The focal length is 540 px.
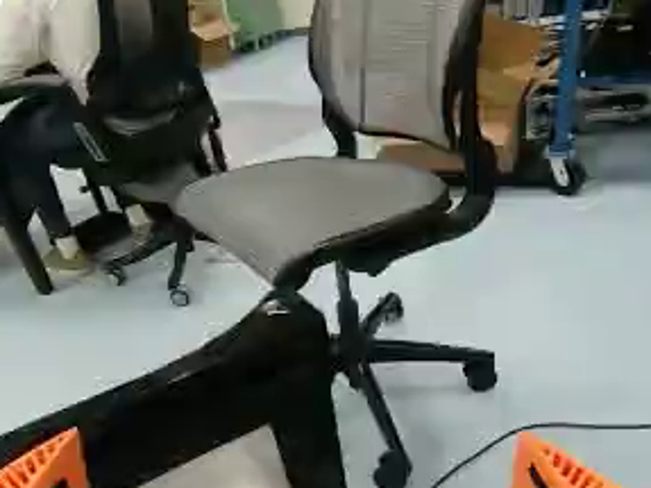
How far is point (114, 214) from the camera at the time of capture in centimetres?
248.6

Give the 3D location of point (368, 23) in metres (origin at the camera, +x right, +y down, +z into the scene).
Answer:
(0.085, -0.438, 1.181)

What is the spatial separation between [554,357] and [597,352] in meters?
0.104

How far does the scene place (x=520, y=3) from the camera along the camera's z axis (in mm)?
4303

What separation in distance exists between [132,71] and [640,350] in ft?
5.226

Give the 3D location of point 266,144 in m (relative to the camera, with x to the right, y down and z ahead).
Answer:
(-0.391, -0.635, 3.669)

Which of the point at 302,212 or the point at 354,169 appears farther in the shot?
the point at 354,169

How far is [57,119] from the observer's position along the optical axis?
1.764 meters

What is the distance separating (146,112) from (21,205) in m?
0.720

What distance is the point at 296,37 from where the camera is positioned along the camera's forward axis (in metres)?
7.421

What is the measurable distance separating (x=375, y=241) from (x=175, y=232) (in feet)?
4.710

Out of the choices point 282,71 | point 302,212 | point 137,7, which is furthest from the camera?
point 282,71

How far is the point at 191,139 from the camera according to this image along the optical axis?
1.907 m

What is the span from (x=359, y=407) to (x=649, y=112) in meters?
2.369

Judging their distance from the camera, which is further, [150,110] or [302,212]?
[150,110]

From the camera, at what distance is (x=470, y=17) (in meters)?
0.934

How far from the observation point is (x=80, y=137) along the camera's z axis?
1711 mm

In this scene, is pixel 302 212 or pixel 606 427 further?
pixel 606 427

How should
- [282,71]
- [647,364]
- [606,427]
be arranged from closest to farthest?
[606,427], [647,364], [282,71]

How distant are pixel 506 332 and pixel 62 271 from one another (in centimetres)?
177.3

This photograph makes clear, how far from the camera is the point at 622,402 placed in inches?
46.95

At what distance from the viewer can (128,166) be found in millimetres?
1769

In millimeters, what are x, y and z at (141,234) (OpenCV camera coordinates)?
(-763, -32, 2243)
